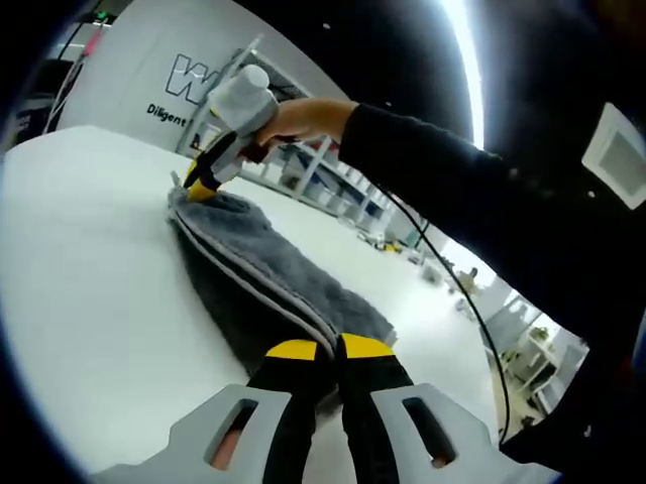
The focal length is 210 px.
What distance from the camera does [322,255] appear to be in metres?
0.473

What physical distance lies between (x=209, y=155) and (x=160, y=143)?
97.07 inches

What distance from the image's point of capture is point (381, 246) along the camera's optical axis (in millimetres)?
1118

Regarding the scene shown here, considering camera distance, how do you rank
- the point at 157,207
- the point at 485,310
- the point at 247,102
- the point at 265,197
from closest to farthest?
the point at 247,102 < the point at 157,207 < the point at 265,197 < the point at 485,310

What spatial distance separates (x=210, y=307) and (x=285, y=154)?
3.156 m

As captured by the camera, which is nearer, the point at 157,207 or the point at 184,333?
the point at 184,333

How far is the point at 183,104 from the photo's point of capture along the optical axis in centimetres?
163.4

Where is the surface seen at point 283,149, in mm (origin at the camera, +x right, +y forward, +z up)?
(-638, 2896, 1341)

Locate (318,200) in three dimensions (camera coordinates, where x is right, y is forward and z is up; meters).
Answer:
(-0.122, 3.174, 0.615)

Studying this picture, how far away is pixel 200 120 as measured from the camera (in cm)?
145.7

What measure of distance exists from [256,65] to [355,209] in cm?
298.8

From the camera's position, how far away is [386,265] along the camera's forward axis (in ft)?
2.642

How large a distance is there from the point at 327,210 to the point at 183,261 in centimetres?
311.9

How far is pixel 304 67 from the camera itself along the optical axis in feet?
7.604

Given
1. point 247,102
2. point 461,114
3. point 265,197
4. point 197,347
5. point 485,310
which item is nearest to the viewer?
point 197,347

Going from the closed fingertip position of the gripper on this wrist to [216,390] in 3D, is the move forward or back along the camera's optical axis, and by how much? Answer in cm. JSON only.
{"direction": "back", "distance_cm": 3.7}

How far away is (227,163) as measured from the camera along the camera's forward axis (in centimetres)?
23.8

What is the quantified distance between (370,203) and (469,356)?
14.497 feet

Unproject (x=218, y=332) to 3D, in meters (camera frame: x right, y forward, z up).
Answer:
(-0.078, 0.131, -0.066)

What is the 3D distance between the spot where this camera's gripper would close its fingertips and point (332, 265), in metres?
0.311

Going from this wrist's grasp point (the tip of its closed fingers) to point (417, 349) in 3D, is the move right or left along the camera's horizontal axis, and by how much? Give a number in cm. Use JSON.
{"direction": "right", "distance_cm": 13.2}

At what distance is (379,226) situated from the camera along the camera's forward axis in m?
4.844

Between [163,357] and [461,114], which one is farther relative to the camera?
[461,114]

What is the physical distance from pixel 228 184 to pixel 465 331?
893 millimetres

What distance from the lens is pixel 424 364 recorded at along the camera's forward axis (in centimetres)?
22.5

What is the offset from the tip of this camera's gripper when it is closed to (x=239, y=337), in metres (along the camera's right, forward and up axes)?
(-0.062, 0.015, -0.021)

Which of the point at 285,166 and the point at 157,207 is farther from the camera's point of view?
the point at 285,166
